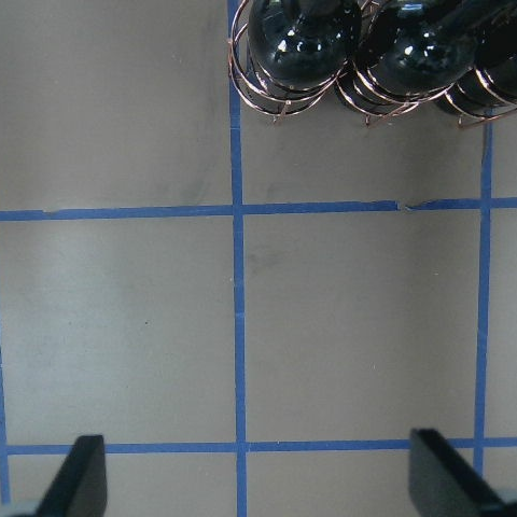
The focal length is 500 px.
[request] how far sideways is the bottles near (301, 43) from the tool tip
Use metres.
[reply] 0.037 m to the right.
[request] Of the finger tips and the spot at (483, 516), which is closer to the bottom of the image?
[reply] The spot at (483, 516).
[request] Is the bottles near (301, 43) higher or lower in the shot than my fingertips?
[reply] Higher.
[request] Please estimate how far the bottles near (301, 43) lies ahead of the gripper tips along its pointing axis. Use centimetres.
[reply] 15.0 cm.
